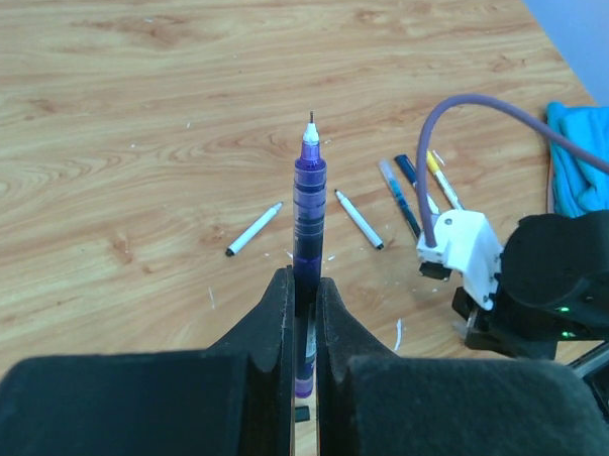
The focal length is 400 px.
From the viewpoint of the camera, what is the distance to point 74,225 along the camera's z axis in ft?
1.22

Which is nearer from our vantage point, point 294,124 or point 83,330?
point 83,330

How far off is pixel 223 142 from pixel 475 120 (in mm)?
369

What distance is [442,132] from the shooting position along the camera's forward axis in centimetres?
54.7

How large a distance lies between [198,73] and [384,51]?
27.6 cm

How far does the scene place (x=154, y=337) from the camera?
1.156 feet

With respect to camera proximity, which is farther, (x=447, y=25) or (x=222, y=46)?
(x=447, y=25)

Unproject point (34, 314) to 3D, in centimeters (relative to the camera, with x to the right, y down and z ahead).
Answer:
(-23.1, 7.4, 33.6)

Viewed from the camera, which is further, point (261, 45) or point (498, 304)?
point (261, 45)

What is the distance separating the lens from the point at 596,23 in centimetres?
68.8

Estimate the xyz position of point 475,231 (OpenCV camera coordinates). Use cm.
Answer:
(13.1, 0.3, 30.1)

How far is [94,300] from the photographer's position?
1.155 ft

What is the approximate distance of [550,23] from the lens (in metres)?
0.75

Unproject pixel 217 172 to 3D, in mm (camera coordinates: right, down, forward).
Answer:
(-95, -61, 434)

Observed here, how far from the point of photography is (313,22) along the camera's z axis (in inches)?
22.33

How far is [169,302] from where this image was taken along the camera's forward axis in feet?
1.21

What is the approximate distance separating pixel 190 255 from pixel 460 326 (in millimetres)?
301

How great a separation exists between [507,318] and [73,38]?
53.8cm

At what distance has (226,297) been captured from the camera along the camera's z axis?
0.38 meters

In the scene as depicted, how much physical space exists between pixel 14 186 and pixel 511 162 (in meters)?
0.60

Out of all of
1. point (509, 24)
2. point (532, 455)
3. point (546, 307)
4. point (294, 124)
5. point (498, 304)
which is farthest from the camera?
point (509, 24)

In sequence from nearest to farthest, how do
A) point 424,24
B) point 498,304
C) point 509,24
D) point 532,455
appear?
point 532,455
point 498,304
point 424,24
point 509,24

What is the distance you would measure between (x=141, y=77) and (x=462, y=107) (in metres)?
0.44
